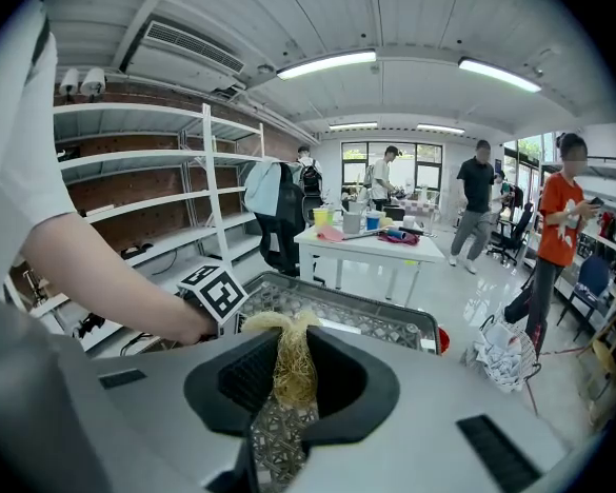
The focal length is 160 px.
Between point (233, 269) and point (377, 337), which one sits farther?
point (233, 269)

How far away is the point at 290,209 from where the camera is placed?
3.570 feet

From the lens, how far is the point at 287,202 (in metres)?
1.061

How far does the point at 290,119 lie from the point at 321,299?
4.605 meters

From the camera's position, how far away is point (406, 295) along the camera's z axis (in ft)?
4.754

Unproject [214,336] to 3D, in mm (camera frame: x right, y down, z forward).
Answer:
(-132, 130, 187)

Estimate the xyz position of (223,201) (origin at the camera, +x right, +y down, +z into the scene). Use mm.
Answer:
(-1367, -738, 2337)

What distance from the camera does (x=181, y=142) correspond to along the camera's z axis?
4.775 feet

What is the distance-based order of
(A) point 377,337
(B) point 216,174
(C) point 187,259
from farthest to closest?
1. (B) point 216,174
2. (C) point 187,259
3. (A) point 377,337

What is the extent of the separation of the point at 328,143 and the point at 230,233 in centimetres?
442.8

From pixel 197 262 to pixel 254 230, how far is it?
46.77 inches

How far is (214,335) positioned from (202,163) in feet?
6.406

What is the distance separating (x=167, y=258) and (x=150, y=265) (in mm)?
244

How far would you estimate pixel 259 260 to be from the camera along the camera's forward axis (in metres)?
2.230

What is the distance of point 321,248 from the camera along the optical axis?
67.3 centimetres

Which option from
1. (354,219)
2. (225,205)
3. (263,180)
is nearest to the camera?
(354,219)

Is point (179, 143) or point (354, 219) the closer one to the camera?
point (354, 219)

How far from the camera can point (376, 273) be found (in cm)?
183.5

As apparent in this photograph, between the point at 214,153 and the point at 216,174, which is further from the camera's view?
the point at 216,174

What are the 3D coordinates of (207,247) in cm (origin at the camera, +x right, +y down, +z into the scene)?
(-148.8, 0.6, 210.9)

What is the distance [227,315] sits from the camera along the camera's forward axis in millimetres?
197

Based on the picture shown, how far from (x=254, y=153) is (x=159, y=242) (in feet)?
7.337

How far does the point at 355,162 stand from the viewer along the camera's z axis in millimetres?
4753
